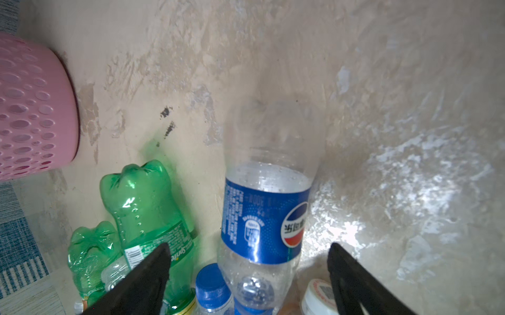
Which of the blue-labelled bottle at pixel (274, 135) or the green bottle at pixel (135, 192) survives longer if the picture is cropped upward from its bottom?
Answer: the blue-labelled bottle
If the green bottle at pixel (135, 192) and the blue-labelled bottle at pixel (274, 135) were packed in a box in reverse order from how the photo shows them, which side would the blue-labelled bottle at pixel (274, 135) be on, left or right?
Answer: left
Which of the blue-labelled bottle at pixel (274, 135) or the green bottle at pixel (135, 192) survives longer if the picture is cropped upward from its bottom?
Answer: the blue-labelled bottle
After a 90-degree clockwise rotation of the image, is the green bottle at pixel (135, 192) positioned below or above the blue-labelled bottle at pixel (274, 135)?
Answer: above
